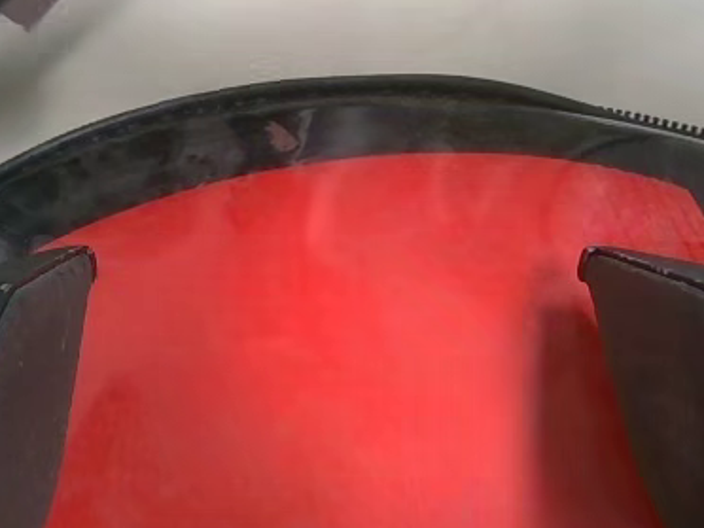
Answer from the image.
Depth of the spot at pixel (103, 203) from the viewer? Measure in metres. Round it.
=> approximately 0.13 m
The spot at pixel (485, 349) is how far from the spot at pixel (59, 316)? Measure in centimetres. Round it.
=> approximately 6 cm
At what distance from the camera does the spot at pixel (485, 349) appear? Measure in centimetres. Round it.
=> approximately 11 cm
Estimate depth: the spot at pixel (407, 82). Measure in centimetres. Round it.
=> approximately 14 cm
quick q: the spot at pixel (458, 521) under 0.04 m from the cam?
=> no
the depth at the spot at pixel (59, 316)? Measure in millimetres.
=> approximately 88 mm
